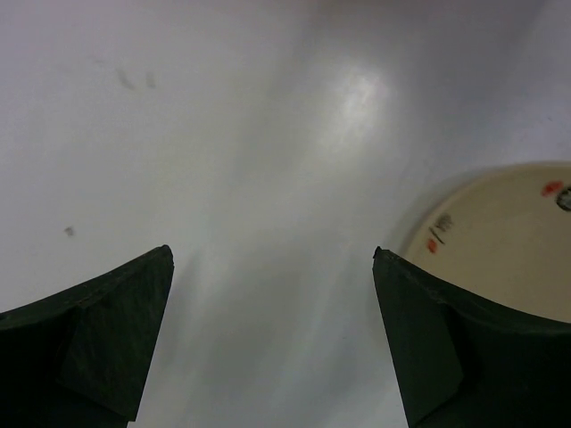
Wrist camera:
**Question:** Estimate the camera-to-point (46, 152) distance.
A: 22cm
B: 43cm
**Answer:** A

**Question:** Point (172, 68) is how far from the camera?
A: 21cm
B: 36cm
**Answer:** A

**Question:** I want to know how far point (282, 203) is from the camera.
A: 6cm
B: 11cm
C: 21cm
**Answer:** C

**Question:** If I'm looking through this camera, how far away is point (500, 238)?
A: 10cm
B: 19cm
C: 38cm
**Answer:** B

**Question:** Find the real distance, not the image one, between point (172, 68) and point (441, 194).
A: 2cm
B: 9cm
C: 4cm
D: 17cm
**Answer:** D

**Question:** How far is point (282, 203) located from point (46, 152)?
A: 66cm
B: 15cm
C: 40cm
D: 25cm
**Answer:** B

